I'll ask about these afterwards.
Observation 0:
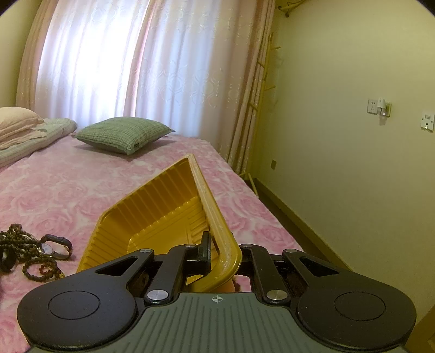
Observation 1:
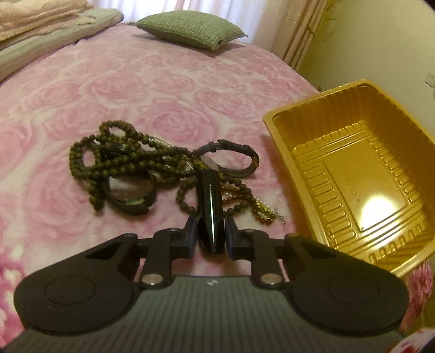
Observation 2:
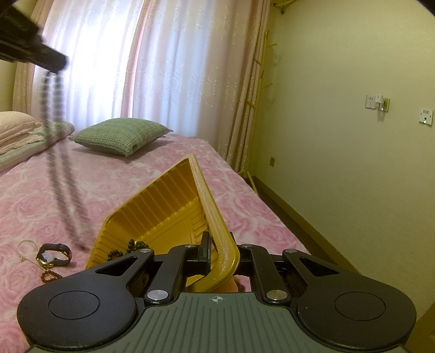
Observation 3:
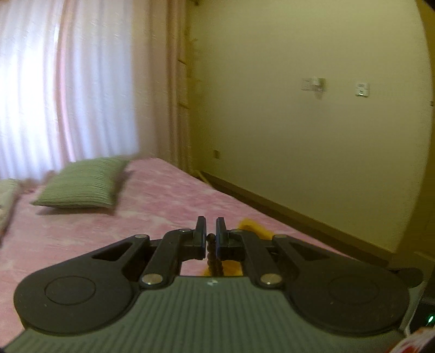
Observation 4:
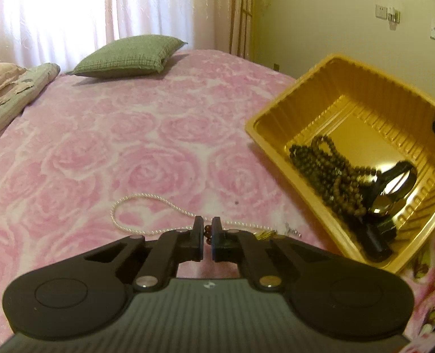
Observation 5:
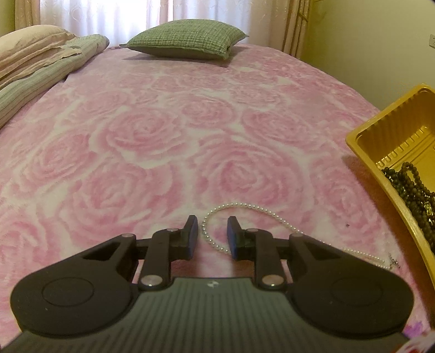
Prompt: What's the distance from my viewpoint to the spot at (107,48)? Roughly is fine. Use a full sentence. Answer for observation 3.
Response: Relative to the camera, the spot at (107,48) sits at a depth of 54 inches.

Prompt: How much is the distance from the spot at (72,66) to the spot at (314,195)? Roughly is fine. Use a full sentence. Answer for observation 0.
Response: The segment joining the spot at (72,66) and the spot at (314,195) has a length of 99 inches.

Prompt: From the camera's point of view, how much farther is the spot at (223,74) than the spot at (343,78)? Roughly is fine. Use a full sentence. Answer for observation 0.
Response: The spot at (223,74) is farther from the camera than the spot at (343,78) by 27 inches.

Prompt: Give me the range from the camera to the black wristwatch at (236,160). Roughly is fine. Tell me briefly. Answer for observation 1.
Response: The depth of the black wristwatch at (236,160) is 10 inches.

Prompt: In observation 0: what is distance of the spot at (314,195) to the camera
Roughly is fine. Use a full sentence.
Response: Measured from the camera, the spot at (314,195) is 56 inches away.

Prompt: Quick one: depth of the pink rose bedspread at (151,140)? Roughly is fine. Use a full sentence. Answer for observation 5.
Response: From where the picture was taken, the pink rose bedspread at (151,140) is about 10 inches away.

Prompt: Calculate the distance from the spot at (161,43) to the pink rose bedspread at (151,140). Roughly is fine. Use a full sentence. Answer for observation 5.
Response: The actual distance between the spot at (161,43) and the pink rose bedspread at (151,140) is close to 23 inches.

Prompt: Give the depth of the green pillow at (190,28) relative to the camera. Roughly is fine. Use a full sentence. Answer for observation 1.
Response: The distance from the camera to the green pillow at (190,28) is 25 inches.

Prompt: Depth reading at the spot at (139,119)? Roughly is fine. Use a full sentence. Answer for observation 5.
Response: The distance between the lens and the spot at (139,119) is 11 inches.

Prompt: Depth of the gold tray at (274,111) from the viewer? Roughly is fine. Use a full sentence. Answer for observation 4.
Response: The depth at the gold tray at (274,111) is 11 inches.

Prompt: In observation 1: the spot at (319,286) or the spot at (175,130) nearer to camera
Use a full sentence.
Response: Out of the spot at (319,286) and the spot at (175,130), closest to the camera is the spot at (319,286).

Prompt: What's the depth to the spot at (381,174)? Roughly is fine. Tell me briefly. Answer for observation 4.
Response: The depth at the spot at (381,174) is 7 inches.

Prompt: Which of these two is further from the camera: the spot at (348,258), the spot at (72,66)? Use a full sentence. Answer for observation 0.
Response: For the spot at (348,258) versus the spot at (72,66), the deeper object is the spot at (72,66).

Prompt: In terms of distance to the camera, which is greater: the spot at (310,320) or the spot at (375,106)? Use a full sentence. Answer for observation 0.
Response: Of the spot at (310,320) and the spot at (375,106), the more distant from the viewpoint is the spot at (375,106).

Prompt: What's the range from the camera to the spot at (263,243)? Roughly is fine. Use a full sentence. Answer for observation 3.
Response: Relative to the camera, the spot at (263,243) sits at a depth of 3 inches.

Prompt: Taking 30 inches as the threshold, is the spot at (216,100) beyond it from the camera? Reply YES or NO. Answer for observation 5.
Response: NO

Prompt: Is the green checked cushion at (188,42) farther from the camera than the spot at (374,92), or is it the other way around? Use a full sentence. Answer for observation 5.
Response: Depth comparison of the green checked cushion at (188,42) and the spot at (374,92): the farther is the spot at (374,92).

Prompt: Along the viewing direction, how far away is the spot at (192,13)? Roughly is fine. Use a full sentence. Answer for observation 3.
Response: The camera is separated from the spot at (192,13) by 69 inches.

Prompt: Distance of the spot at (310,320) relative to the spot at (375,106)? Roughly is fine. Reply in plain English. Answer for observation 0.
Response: Straight-line distance, the spot at (375,106) to the spot at (310,320): 52 inches.

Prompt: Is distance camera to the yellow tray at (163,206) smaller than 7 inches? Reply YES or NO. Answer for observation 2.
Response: NO

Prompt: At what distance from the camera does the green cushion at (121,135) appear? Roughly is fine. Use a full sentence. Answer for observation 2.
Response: The green cushion at (121,135) has a depth from the camera of 32 inches.

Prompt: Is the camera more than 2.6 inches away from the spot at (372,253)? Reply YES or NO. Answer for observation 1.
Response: YES

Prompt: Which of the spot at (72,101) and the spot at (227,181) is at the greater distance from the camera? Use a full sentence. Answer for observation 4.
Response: Between the spot at (72,101) and the spot at (227,181), the more distant from the lens is the spot at (72,101).

